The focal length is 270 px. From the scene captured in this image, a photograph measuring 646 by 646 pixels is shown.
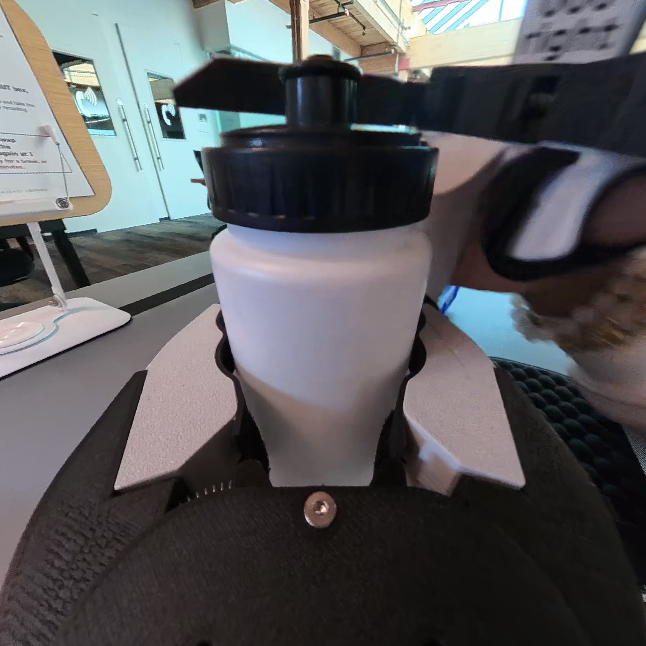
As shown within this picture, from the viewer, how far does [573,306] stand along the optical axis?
0.509 feet

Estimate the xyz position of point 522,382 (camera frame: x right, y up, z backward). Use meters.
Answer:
(0.195, -0.058, -0.266)

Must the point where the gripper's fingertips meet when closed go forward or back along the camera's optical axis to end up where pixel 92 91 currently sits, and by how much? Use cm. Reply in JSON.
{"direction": "forward", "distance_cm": 326.8}

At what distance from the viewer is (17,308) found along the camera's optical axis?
0.44 m

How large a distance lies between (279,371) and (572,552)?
0.228 feet

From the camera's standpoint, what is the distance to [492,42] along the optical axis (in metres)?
4.97

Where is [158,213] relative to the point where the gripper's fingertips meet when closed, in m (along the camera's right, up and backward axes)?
(-2.698, 1.798, -4.316)

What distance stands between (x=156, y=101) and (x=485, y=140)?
570.9 cm

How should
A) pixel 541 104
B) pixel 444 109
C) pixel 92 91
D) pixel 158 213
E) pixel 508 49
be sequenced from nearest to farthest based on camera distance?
pixel 541 104 < pixel 444 109 < pixel 92 91 < pixel 158 213 < pixel 508 49

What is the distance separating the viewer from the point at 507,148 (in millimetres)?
89

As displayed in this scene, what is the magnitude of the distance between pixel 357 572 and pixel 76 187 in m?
0.49

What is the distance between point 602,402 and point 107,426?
0.28m

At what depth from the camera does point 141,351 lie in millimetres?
340

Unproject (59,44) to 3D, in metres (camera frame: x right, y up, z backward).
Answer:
(-2.993, 3.157, -3.077)

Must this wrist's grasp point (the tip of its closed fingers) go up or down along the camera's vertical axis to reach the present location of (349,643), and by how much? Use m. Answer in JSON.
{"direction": "down", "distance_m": 0.052}

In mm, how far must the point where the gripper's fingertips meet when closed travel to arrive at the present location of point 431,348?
65

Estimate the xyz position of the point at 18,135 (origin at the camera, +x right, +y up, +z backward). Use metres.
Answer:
(-0.344, 0.212, -0.306)

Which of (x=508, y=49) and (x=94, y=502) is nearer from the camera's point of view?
(x=94, y=502)

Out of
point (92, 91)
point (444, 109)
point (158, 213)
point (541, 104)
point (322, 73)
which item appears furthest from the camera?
point (158, 213)

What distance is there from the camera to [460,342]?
0.319 feet

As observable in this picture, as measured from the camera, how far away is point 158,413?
0.236 ft

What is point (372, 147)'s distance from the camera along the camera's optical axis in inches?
2.11

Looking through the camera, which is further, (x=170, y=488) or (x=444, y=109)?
(x=444, y=109)

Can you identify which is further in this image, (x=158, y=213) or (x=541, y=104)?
(x=158, y=213)

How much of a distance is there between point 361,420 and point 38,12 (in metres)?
5.32

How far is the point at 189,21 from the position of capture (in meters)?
4.14

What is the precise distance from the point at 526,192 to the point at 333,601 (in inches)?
4.56
